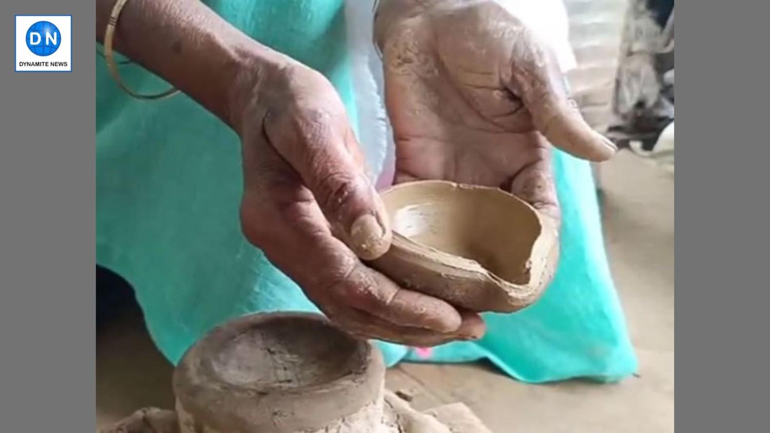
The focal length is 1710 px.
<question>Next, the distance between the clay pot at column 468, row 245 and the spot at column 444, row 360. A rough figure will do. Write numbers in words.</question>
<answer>Two hundred eighty millimetres</answer>
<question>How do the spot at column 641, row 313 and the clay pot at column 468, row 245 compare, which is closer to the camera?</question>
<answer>The clay pot at column 468, row 245</answer>
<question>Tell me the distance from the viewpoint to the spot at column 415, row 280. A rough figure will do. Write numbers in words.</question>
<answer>Seven hundred twenty-five millimetres</answer>
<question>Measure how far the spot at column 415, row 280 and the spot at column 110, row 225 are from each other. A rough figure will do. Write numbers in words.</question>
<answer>Three hundred twenty-eight millimetres</answer>
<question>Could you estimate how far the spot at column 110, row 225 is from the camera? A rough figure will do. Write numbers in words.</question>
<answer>One thousand two millimetres</answer>
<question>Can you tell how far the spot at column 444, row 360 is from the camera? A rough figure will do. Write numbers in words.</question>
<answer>One thousand eighty millimetres</answer>
